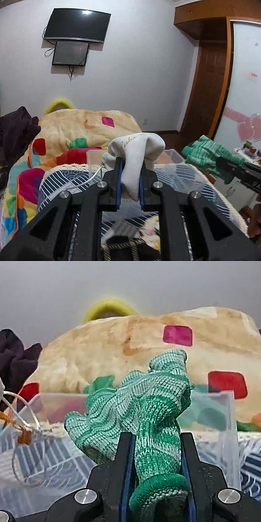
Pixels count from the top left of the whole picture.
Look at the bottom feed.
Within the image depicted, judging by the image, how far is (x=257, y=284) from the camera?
1418mm

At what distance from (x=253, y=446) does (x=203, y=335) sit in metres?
0.520

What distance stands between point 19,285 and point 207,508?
1757 mm

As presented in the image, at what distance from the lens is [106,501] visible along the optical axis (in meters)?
0.082

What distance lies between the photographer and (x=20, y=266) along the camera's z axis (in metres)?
1.487

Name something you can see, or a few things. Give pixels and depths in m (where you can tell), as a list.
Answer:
- green knitted glove (147,409): 0.129 m
- clear plastic bin (226,432)

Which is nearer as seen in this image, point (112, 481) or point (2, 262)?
point (112, 481)

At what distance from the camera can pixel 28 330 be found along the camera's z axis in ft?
5.546

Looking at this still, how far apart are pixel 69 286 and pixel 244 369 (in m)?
1.221

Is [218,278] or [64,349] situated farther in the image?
[218,278]

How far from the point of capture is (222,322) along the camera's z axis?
0.815m

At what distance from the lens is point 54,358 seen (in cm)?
83.8

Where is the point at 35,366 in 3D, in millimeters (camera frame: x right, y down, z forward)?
(-286, -73, 823)

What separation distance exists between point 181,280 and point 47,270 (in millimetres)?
768

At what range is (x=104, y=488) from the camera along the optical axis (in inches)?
3.52

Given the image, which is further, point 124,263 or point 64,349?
point 124,263

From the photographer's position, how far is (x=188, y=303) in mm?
1526

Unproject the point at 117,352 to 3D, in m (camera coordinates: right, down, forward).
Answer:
(-0.037, -0.108, 0.784)
